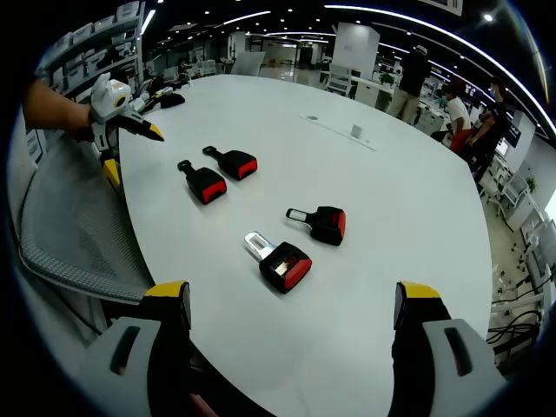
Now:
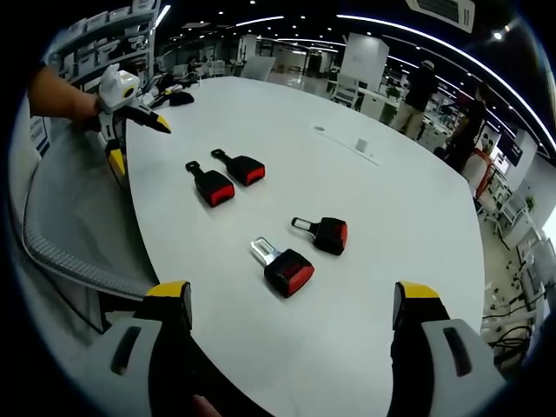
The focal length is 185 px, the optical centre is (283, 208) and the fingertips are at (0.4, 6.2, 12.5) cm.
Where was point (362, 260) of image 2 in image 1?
[361, 249]
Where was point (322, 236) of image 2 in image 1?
[319, 226]
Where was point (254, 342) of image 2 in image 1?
[251, 340]
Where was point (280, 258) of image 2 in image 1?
[275, 252]
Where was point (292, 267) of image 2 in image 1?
[288, 260]
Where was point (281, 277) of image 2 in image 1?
[278, 271]
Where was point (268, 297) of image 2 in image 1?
[266, 293]
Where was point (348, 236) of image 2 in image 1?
[347, 225]
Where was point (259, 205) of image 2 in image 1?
[252, 198]
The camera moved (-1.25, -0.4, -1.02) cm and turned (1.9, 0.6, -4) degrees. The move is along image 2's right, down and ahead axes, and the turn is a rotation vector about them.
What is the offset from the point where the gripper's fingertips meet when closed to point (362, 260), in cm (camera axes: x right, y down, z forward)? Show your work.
Same point in image 1: (361, 249)
Lens distortion: small
With the camera's turn undone = (361, 249) rotated by (-1.9, -0.6, 4) degrees = (356, 261)
Disparity in x = 356 - 362 = -6 px, too small to triangulate
Depth by eye ≈ 27.4 cm
Right of the camera ≈ 13.0 cm
Down from the camera ≈ 8.5 cm
Offset = (right, down, depth) - fingertips = (13.0, 8.5, 27.4) - (0.4, 6.2, 12.5) = (12.6, 2.3, 14.9) cm
Between the fingers? no
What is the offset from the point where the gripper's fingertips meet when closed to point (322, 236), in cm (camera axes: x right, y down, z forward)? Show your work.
Same point in image 1: (319, 226)
Lens distortion: small
With the camera's turn undone = (319, 226) rotated by (-1.9, -0.6, 4) degrees = (316, 235)
Disparity in x = 316 - 322 = -6 px, too small to triangulate
Depth by eye ≈ 26.5 cm
Right of the camera ≈ 5.8 cm
Down from the camera ≈ 4.2 cm
Offset = (right, down, depth) - fingertips = (5.8, 4.2, 26.5) - (0.4, 6.2, 12.5) = (5.4, -2.0, 14.0) cm
Between the fingers? no
